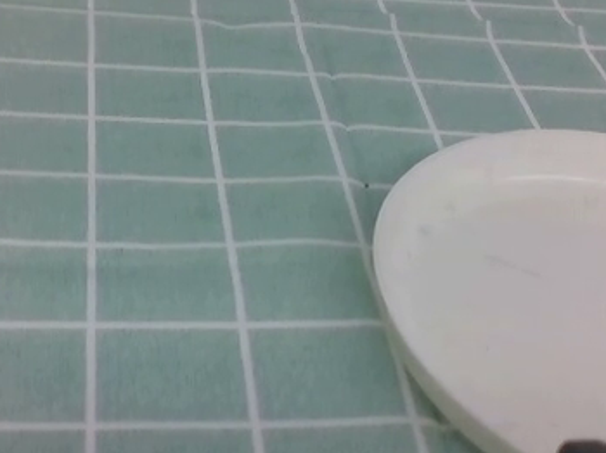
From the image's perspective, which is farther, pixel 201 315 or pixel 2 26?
pixel 2 26

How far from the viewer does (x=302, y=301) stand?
366 mm

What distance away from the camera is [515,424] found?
1.092 feet

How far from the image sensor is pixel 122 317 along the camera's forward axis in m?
0.346

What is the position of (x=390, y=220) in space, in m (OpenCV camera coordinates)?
(0.033, -0.002, 0.401)

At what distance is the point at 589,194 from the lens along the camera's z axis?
0.445 m

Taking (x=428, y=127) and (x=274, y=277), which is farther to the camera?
(x=428, y=127)

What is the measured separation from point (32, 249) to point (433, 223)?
155 mm

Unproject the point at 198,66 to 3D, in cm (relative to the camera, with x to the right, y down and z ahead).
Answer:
(-4.8, -7.4, 48.3)

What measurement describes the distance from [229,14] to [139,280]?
209 millimetres

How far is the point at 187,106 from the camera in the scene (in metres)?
0.455

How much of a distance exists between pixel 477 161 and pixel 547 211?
36mm

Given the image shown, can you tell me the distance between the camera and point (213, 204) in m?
0.403

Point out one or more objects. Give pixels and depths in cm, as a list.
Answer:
- white plate (591, 286): 39.8 cm

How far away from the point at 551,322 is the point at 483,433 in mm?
80

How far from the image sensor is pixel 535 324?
378 mm

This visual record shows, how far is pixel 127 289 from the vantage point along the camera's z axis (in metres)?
0.357
